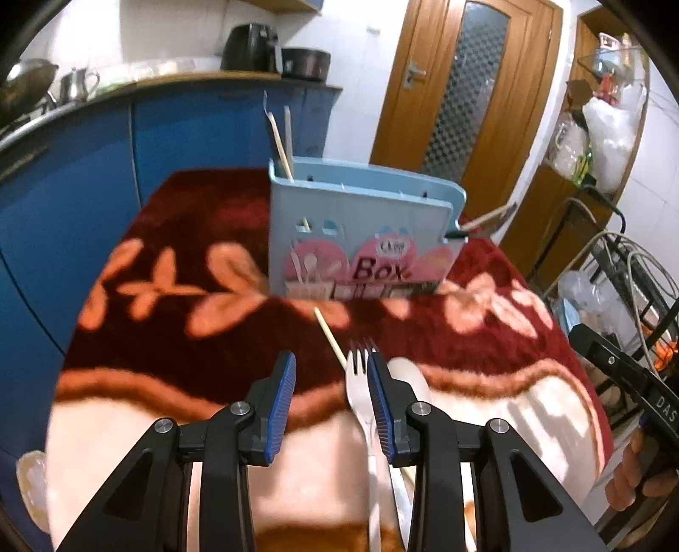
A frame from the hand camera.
Tell me the distance from the camera to the spot at pixel <296, 341>.
Options: 0.109 metres | 0.199 metres | 0.060 metres

0.199 metres

Guess how far the spot at pixel <350, 384> is from the lens.
Options: 0.105 metres | 0.170 metres

0.170 metres

Please identify which of the spot at pixel <267, 502> and the spot at pixel <226, 174> is nearest the camera.
Options: the spot at pixel <226, 174> | the spot at pixel <267, 502>

the spot at pixel <267, 502>

How much farther from the viewer is the spot at pixel <355, 431> than the spot at pixel <267, 403>?
Options: 0.019 metres | 0.010 metres | 0.074 metres | 0.038 metres

0.074 metres

Estimate the true distance between the spot at pixel <176, 340> and the spot at pixel <226, 174>.
Options: 0.208 metres | 0.582 metres | 0.348 metres | 0.973 metres

0.348 metres

